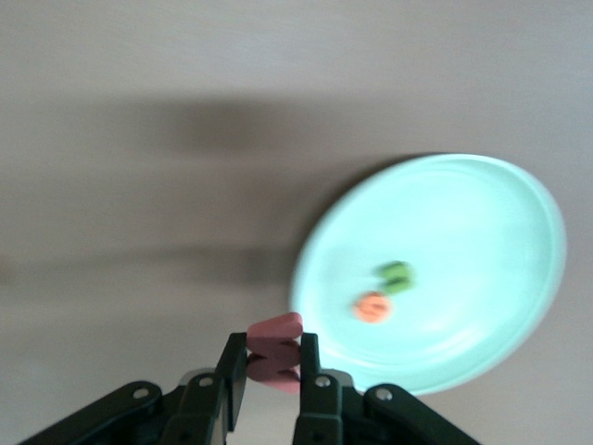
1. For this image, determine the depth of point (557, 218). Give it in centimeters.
27.9 centimeters
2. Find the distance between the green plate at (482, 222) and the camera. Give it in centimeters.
26.7 centimeters
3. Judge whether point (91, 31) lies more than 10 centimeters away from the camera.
Yep
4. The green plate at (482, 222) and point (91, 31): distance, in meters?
0.281 meters
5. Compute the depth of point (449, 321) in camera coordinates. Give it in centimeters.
29.6 centimeters
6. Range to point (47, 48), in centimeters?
19.4 centimeters
